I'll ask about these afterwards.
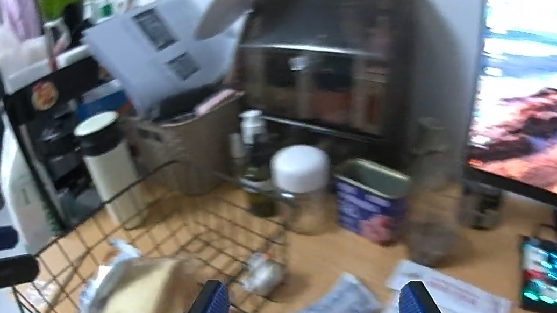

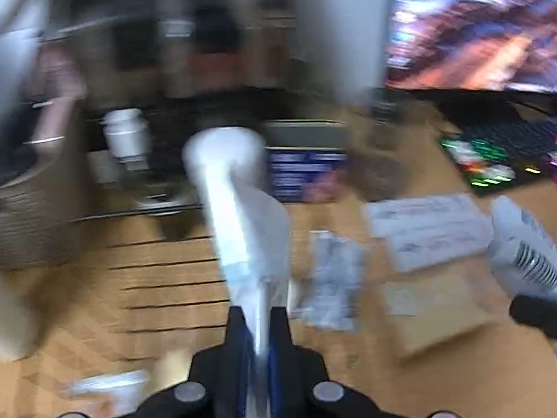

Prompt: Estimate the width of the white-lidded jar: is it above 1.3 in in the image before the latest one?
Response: Yes.

